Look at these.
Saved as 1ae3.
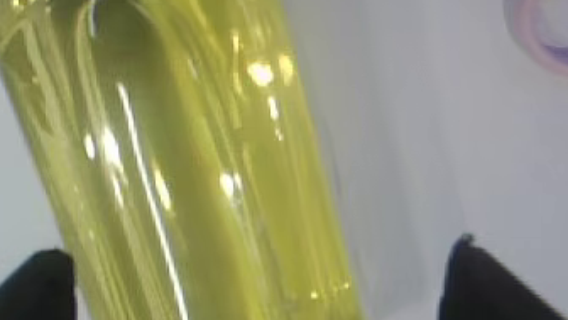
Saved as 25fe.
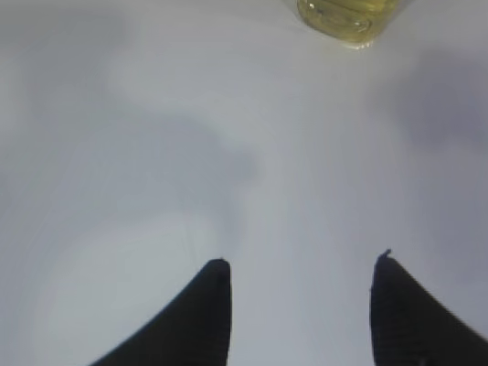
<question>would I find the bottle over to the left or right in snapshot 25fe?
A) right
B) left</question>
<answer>A)</answer>
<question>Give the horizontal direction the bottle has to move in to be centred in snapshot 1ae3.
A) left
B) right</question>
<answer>B)</answer>
